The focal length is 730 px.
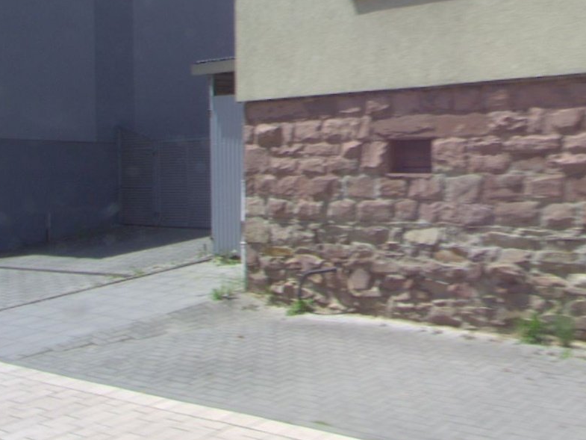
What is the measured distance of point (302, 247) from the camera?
7.53 meters

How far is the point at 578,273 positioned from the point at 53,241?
407 inches

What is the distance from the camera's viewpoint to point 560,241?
18.3ft

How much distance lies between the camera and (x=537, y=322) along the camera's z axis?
18.6ft

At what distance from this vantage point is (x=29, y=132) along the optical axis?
13793 millimetres

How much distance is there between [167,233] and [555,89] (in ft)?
29.0

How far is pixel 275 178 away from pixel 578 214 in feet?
10.8

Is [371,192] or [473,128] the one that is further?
[371,192]

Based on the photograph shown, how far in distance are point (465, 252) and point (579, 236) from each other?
3.49 feet

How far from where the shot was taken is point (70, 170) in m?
14.3

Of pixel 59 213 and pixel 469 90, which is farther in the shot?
pixel 59 213

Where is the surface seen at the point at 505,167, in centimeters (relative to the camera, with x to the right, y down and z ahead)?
(175, -41, 585)

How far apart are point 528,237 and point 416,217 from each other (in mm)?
1128

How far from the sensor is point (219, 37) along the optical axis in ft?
54.4

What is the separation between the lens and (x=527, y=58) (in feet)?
18.4

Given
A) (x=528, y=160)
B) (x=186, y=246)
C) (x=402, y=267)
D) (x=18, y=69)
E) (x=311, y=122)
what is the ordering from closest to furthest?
(x=528, y=160) → (x=402, y=267) → (x=311, y=122) → (x=186, y=246) → (x=18, y=69)

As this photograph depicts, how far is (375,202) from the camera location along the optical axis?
6822 millimetres

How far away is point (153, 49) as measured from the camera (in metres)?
15.4

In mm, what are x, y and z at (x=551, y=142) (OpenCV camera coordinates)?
(2030, -590, 5530)

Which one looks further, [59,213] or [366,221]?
[59,213]

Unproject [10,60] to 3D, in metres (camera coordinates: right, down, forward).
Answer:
(-4.63, -2.59, 13.52)

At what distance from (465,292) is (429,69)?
6.19 ft

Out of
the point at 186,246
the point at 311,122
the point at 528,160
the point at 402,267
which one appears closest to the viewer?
the point at 528,160
